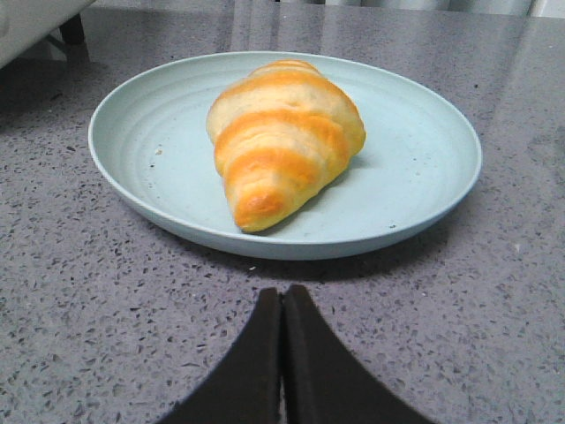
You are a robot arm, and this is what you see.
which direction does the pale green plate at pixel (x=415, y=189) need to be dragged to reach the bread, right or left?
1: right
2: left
2
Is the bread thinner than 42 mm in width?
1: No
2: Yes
1
